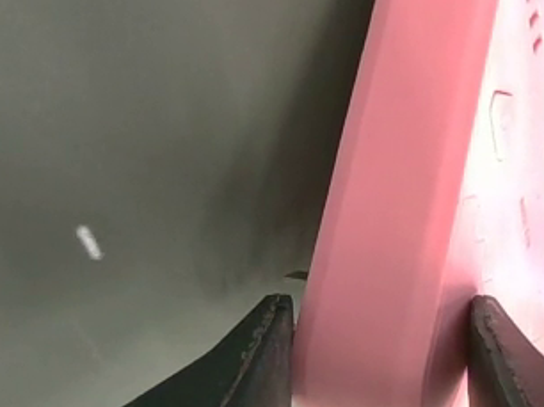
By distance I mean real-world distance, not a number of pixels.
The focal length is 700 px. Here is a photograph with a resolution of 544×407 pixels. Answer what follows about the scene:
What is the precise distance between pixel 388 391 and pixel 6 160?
0.262 feet

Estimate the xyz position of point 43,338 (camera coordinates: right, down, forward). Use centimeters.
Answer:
(-4.4, 2.6, 14.1)

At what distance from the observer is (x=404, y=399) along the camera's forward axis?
127 mm

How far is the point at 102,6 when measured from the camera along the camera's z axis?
131 mm

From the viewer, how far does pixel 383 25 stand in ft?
0.477

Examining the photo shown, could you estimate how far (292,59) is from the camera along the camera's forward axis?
16.0cm

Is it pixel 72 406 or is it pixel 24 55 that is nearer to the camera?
pixel 24 55

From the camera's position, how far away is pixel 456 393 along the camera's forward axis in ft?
0.457

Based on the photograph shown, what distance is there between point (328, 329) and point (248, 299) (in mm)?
41

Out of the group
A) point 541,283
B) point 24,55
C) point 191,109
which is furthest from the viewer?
point 541,283

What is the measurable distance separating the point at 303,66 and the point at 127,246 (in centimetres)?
5.7

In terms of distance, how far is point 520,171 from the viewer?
15.7cm

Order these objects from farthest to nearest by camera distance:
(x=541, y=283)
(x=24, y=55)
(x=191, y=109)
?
1. (x=541, y=283)
2. (x=191, y=109)
3. (x=24, y=55)

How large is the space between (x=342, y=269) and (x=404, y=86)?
0.039 metres

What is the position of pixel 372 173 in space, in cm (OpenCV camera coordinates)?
(2.0, -0.6, 13.7)

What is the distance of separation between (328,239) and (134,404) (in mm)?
57

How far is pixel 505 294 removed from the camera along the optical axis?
0.156 meters

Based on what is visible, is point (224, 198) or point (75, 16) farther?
point (224, 198)

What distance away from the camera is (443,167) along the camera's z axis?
131mm

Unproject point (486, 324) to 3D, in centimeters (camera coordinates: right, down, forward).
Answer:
(3.8, 2.2, 12.0)

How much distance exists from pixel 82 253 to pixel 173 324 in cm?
2.9

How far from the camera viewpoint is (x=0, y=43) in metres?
0.123
